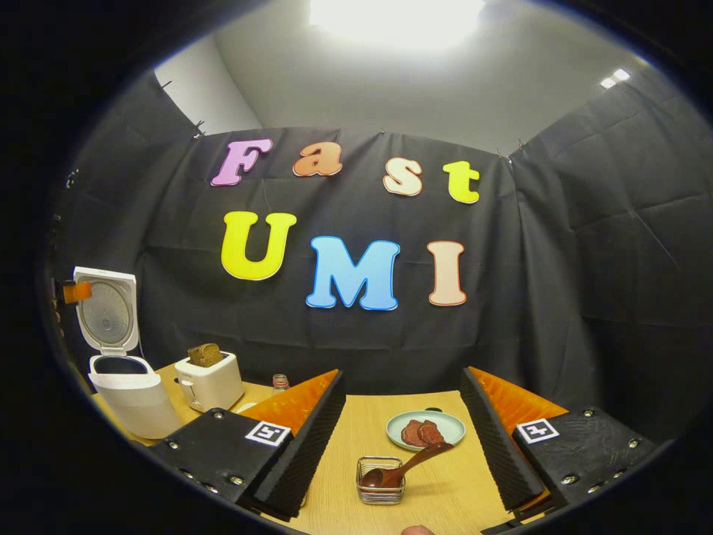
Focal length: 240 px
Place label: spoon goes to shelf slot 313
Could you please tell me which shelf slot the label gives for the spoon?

The label gives shelf slot 313 for the spoon.

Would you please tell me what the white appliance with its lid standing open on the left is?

A rice cooker

What is the depth value of the spot located at 445,423? Give it in cm. Leave out the unit.

46.2

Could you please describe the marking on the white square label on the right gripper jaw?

It has a black square marker with a small white pattern inside it.

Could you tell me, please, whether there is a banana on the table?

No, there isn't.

